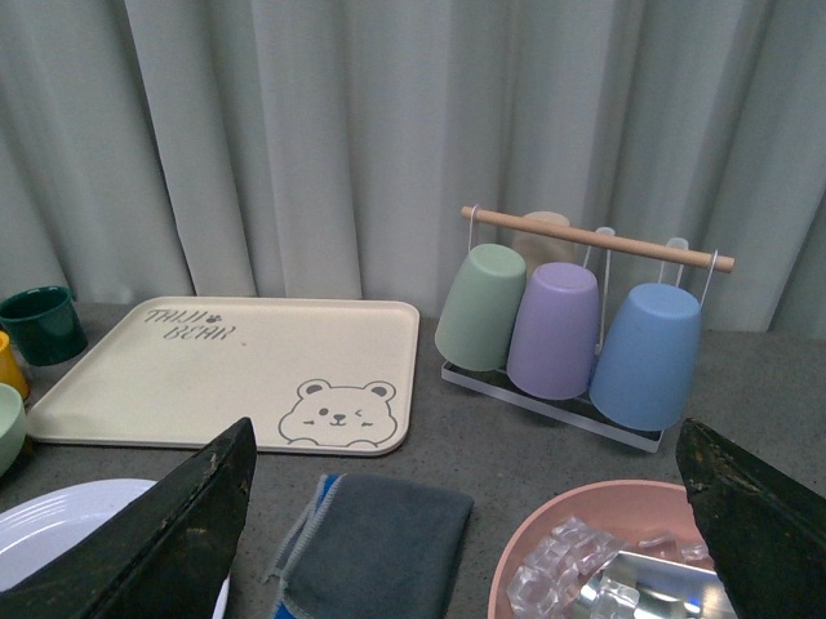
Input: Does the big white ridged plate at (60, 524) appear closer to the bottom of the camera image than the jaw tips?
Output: yes
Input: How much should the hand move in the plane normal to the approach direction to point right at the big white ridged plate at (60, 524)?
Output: left: 29.2 centimeters, down: 27.9 centimeters
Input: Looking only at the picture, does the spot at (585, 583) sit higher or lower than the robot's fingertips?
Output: lower
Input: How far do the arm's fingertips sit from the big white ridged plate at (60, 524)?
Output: approx. 44.7 centimeters
